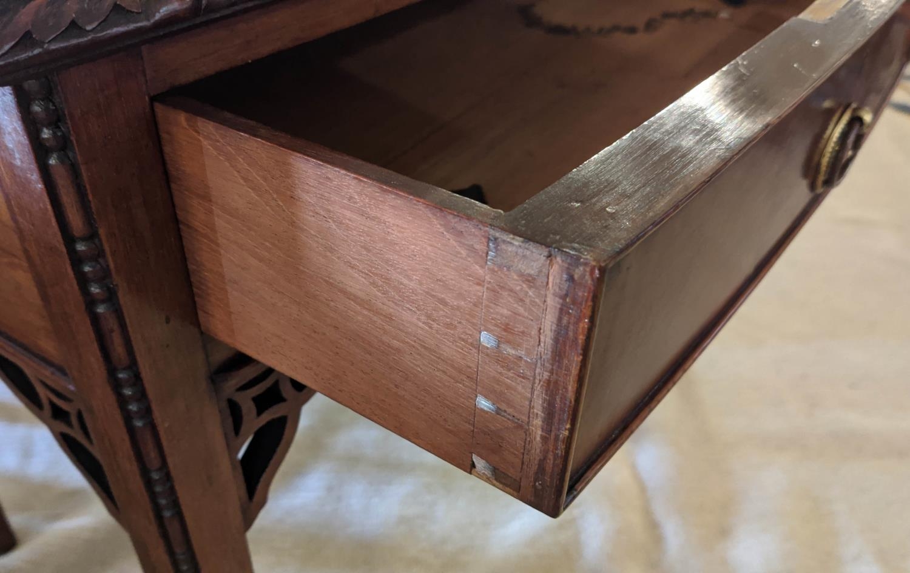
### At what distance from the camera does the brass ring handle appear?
Approx. 0.515 m.

